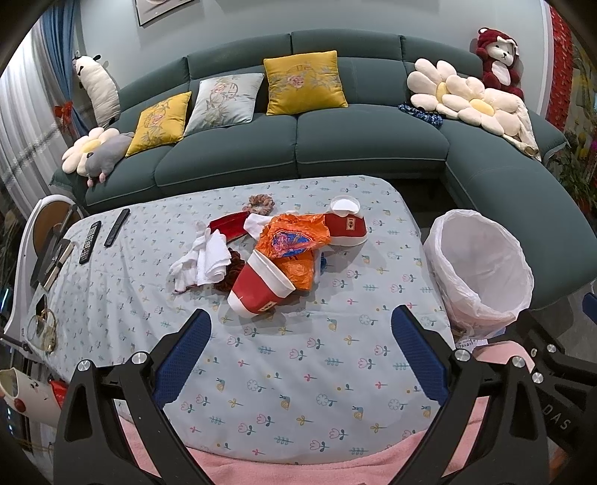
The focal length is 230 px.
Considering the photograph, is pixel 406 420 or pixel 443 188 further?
pixel 443 188

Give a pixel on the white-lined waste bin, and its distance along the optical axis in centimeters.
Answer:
[481,276], 43.9 centimeters

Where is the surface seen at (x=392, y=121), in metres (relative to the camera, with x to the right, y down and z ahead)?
(0.428, -0.552, 0.889)

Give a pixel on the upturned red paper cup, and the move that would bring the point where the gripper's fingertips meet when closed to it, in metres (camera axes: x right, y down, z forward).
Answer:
(345,224), offset (0.080, -0.065, 0.262)

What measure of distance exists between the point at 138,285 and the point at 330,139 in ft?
2.73

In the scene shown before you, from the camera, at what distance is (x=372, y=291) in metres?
0.35

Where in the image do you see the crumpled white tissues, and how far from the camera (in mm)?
(203,263), 382 mm

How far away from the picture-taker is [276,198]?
53.5cm

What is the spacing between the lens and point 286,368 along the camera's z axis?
0.929ft

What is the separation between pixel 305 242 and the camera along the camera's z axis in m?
0.36

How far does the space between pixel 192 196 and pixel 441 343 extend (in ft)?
2.15

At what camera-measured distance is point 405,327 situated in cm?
10.0

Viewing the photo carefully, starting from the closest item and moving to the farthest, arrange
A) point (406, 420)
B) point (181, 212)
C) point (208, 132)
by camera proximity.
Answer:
point (406, 420)
point (181, 212)
point (208, 132)

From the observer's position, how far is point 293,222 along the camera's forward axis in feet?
1.27

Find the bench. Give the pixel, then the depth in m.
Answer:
(283, 377), 0.275 m

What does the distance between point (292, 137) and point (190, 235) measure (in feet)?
2.12

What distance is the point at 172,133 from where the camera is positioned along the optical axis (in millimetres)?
1067

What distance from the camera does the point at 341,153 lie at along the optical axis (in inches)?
34.07

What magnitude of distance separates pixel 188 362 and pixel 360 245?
1.213ft

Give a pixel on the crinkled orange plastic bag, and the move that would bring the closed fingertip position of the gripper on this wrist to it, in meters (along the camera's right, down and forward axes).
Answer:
(294, 246), offset (-0.007, -0.027, 0.226)

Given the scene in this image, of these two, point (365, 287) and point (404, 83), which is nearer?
point (365, 287)

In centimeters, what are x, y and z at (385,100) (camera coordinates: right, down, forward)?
(51.2, -84.0, 110.3)
